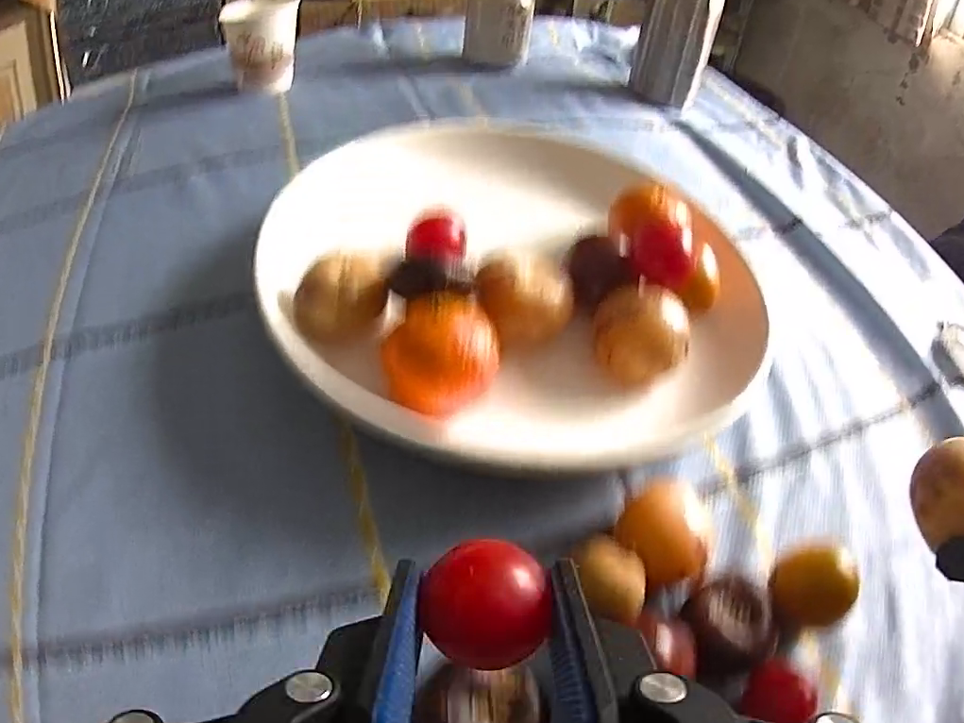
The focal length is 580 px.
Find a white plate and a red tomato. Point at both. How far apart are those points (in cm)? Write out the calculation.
White plate: at (550, 412), depth ≈ 24.4 cm
Red tomato: at (488, 599), depth ≈ 10.7 cm
Offset across the image ≈ 4.9 cm
Depth offset = 24.4 - 10.7 = 13.7 cm
Total distance = √(offset across the image² + depth offset²) = √(4.9² + 13.7²) = 14.5 cm
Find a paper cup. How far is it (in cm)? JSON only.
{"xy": [257, 25], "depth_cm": 37.3}
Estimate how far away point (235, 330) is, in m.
0.27
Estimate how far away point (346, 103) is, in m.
0.42
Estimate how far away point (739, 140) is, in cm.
46.6
